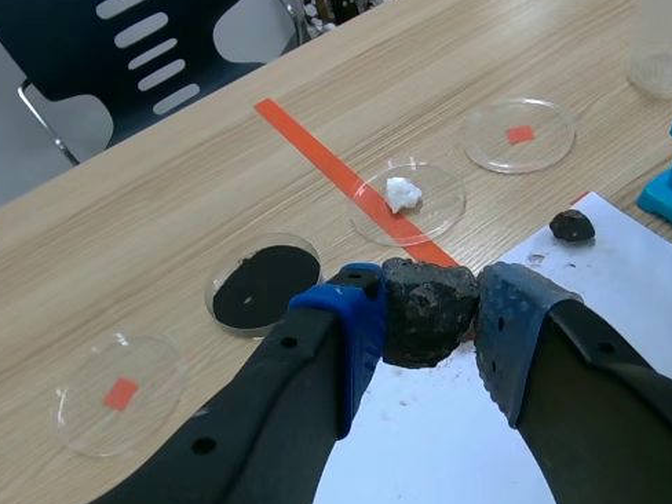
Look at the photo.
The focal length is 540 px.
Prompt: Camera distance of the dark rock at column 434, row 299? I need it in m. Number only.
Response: 0.142

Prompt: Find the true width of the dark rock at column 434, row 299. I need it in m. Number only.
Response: 0.023

